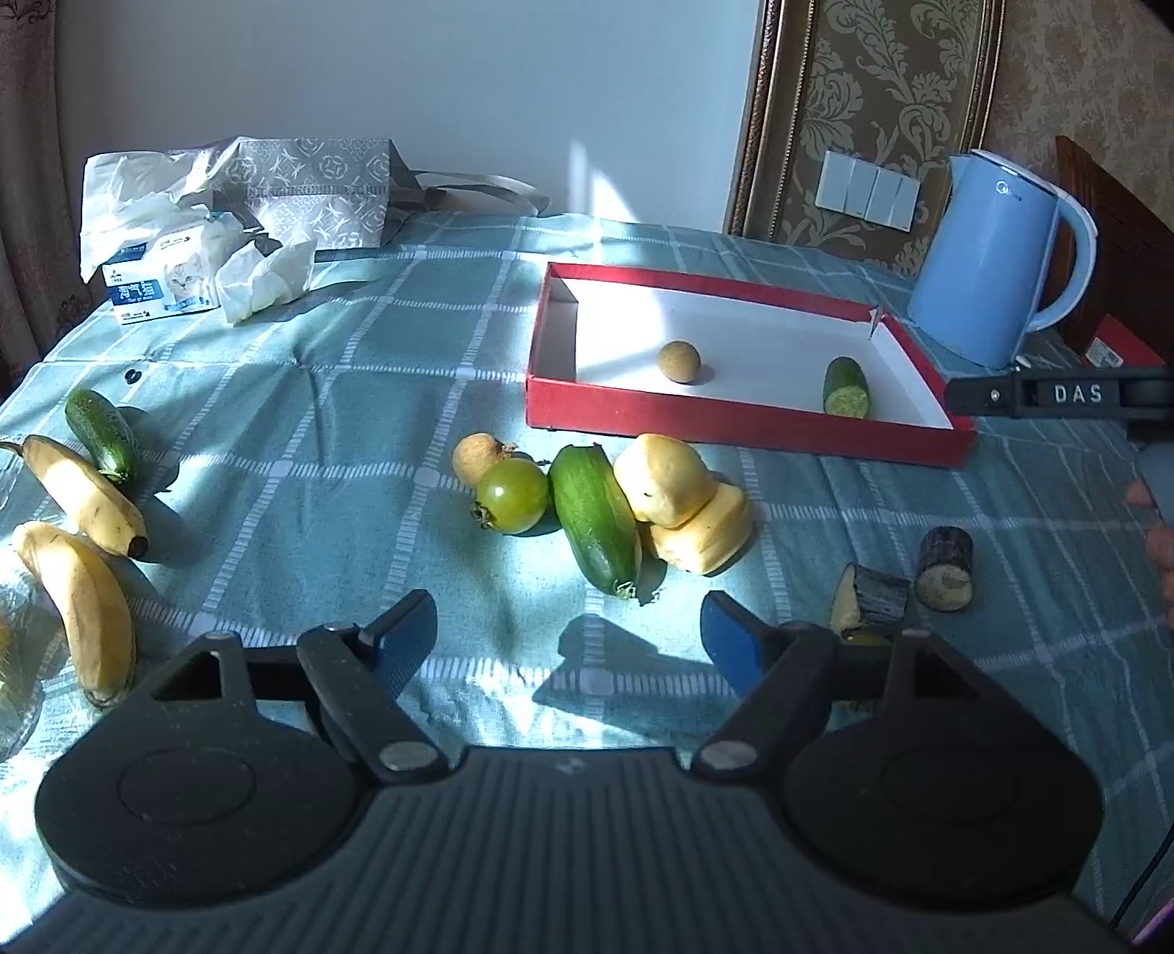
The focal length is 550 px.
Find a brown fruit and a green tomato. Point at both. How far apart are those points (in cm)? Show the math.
Brown fruit: pixel (475, 456), depth ≈ 26.6 cm
Green tomato: pixel (512, 496), depth ≈ 24.4 cm
Gap in the image plane ≈ 2.7 cm
Depth gap = 26.6 - 24.4 = 2.2 cm
Distance = √(gap in the image plane² + depth gap²) = √(2.7² + 2.2²) = 3.5 cm
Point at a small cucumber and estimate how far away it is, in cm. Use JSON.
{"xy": [100, 434], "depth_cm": 24.2}
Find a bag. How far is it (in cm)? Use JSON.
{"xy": [221, 221], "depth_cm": 40.3}
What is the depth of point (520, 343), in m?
0.388
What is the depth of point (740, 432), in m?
0.311
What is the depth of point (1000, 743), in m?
0.049
